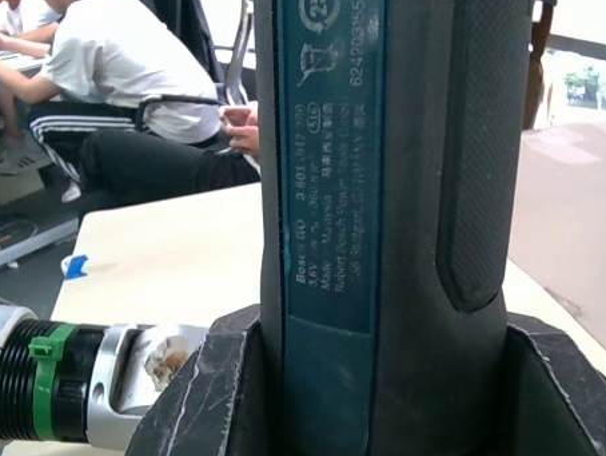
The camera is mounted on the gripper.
Quick sanity check: the barrel near (326, 145) more than 100 mm out from the camera?
=> No.
Range to the spot at (359, 399)? Roughly is fine.
=> 68 mm.
What's the camera depth reading for the spot at (91, 411)? Roughly is fine.
=> 231 mm.
Next: the spot at (291, 44) or the spot at (7, 400), which is closer to the camera?
=> The spot at (291, 44).
Depth reading at the spot at (585, 404)? Roughly is fine.
=> 59 mm.
camera to the spot at (566, 397) distance pls
Roughly is fine.
=> 60 mm.
I want to know how far the spot at (535, 364) is from the camera. Roughly is fine.
=> 68 mm.
